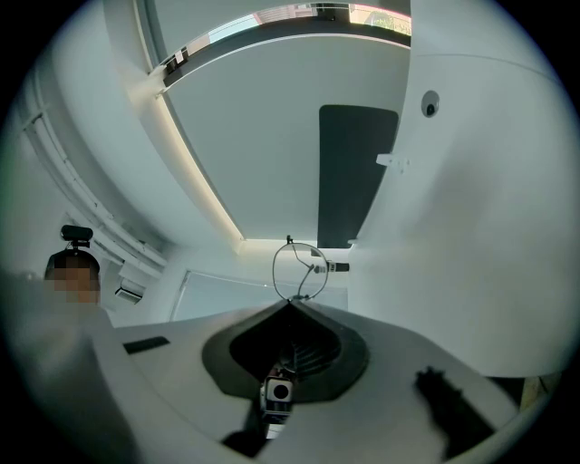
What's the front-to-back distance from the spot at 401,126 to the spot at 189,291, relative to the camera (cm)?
About 86.6cm.
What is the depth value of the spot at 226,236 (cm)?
About 111.6cm.
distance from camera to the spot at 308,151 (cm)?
About 56.1cm.
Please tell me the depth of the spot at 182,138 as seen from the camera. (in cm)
About 52.8cm.
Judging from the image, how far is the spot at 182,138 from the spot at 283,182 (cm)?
About 60.6cm.
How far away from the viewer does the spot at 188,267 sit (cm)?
About 126.1cm.
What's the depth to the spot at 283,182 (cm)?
About 72.1cm.
